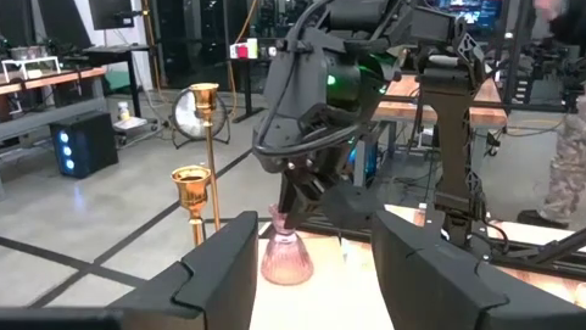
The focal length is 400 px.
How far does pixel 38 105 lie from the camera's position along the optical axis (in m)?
3.183

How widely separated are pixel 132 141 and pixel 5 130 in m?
1.287

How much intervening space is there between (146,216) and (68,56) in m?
1.696

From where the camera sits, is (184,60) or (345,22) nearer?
(345,22)

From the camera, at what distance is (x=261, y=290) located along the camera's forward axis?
0.485 m

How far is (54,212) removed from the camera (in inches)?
103.91

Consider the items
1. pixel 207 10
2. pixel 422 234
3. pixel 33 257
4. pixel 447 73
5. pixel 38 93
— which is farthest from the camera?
pixel 207 10

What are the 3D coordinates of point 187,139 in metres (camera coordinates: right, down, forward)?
(-1.129, -0.273, 4.163)

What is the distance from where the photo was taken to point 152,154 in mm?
3785

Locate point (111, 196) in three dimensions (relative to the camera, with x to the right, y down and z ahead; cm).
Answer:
(-135.6, 23.6, 289.9)

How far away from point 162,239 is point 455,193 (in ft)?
6.512

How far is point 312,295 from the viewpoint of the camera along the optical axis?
475 mm

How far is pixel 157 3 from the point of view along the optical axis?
4703mm

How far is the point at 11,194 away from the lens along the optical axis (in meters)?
2.908

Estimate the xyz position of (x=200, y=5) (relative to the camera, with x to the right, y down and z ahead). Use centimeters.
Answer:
(-110.8, -190.5, 465.3)

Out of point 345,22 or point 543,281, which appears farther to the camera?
point 543,281

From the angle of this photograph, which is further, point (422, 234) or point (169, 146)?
point (169, 146)

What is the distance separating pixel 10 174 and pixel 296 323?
3728 millimetres

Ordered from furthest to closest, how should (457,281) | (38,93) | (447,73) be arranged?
(38,93), (447,73), (457,281)

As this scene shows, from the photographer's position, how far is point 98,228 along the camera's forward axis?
2445mm

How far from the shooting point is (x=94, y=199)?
112.28 inches

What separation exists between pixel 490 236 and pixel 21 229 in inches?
105.02

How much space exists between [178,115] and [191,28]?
4.773ft
